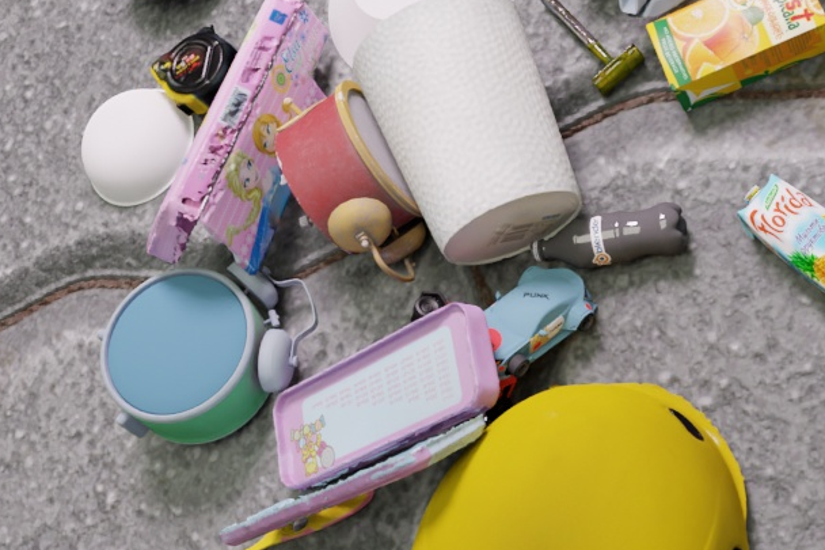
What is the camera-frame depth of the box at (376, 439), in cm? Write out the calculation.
Edges: (219, 534), (498, 384)
True size across the line of sight ≈ 21.1 cm
Apparent size = √((498 − 219)² + (534 − 384)²) = 317 px
Focal length ≈ 1250 px
Depth = focal length × true size / apparent size = 1250 × 21.1 / 317 = 83.2 cm
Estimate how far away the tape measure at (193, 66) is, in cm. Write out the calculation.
Edges: (227, 40), (170, 100)
True size across the line of sight ≈ 7.1 cm
Apparent size = √((227 − 170)² + (100 − 40)²) = 83 px
Depth = focal length × true size / apparent size = 1250 × 7.1 / 83 = 106.9 cm
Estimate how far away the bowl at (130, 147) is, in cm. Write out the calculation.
Edges: (137, 88), (137, 206)
True size across the line of sight ≈ 10.2 cm
Apparent size = 206 − 88 = 118 px
Depth = focal length × true size / apparent size = 1250 × 10.2 / 118 = 108.1 cm
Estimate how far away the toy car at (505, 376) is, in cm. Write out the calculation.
Edges: (422, 292), (511, 405)
True size across the line of sight ≈ 10.0 cm
Apparent size = √((511 − 422)² + (405 − 292)²) = 144 px
Depth = focal length × true size / apparent size = 1250 × 10.0 / 144 = 86.8 cm
